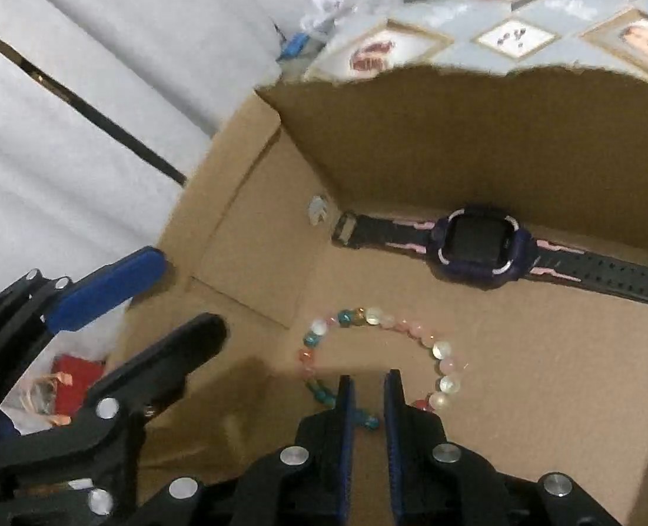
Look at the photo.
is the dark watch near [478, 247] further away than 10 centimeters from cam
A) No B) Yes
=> B
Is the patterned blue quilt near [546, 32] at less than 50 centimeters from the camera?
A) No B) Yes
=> B
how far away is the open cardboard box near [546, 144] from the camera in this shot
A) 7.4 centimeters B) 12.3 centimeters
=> B
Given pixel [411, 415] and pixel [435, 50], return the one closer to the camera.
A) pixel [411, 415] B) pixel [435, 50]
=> A
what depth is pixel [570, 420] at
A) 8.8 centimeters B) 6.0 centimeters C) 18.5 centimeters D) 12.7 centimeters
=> D
